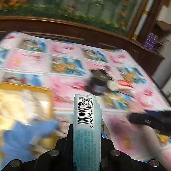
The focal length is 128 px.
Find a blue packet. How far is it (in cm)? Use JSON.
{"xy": [86, 143], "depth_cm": 8.3}
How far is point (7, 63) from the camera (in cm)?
35.7
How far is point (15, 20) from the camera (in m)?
0.934
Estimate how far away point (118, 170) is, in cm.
6.6
